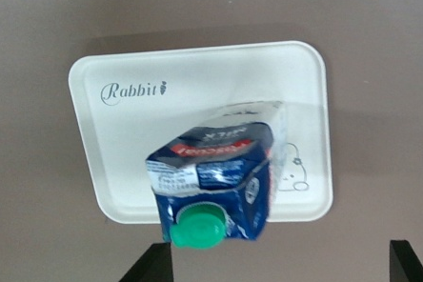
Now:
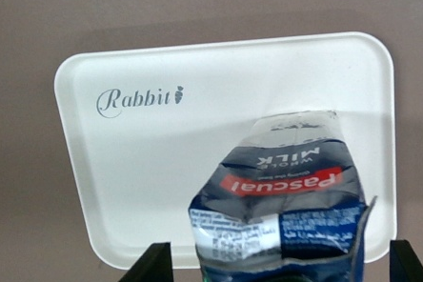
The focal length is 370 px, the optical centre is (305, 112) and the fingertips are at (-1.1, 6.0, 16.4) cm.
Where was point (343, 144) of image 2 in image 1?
[265, 125]
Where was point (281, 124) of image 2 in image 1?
[232, 111]
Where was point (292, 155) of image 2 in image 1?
[227, 133]
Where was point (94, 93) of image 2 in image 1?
[99, 86]
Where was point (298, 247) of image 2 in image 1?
[209, 184]
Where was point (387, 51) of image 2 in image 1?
[319, 56]
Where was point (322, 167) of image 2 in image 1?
[239, 139]
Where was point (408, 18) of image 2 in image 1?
[337, 30]
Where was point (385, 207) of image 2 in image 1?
[323, 178]
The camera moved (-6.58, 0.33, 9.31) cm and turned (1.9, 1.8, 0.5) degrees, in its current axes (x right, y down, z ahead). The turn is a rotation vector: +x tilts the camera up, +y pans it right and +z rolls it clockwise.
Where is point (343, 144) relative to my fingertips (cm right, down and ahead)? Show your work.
In image 1: (265, 125)
Lens distortion: small
With the camera's turn undone = (265, 125) rotated by (-1.9, -1.8, -0.5) degrees = (253, 138)
Shift in x = 253 − 343 = -90 px
Pixels from centre = 253 − 305 = -52 px
Depth = (focal length × move right − pixels from centre × move ahead) ÷ shift = (370 × (-6.58) − (-52) × 9.31) ÷ (-90) = (-2434.6 − (-484.12)) ÷ (-90) = -1950.48 ÷ (-90) = 21.7 cm
Right of the camera = (x − centre x) × depth ÷ focal length = (343 − 305) × 21.7 ÷ 370 = 2.2 cm
Down from the camera = (y − centre y) × depth ÷ focal length = (144 − 112) × 21.7 ÷ 370 = 1.9 cm
Offset = (right, down, depth) − fingertips = (2.2, 1.9, 21.7) − (-1.1, 6.0, 16.4) = (3.3, -4.1, 5.3) cm
Would closing now pinch that exact spot? no
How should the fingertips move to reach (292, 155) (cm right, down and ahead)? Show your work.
In image 1: (227, 133)
Lens distortion: small
With the camera's turn undone = (227, 133) rotated by (-1.9, -1.8, -0.5) degrees = (215, 146)
Shift in x = 215 − 292 = -77 px
Pixels from centre = 215 − 305 = -90 px
Depth = (focal length × move right − pixels from centre × move ahead) ÷ shift = (370 × (-6.58) − (-90) × 9.31) ÷ (-77) = (-2434.6 − (-837.9)) ÷ (-77) = -1596.7 ÷ (-77) = 20.7 cm
Right of the camera = (x − centre x) × depth ÷ focal length = (292 − 305) × 20.7 ÷ 370 = -0.7 cm
Down from the camera = (y − centre y) × depth ÷ focal length = (155 − 112) × 20.7 ÷ 370 = 2.4 cm
Offset = (right, down, depth) − fingertips = (-0.7, 2.4, 20.7) − (-1.1, 6.0, 16.4) = (0.4, -3.6, 4.3) cm
Would closing now pinch that exact spot? no
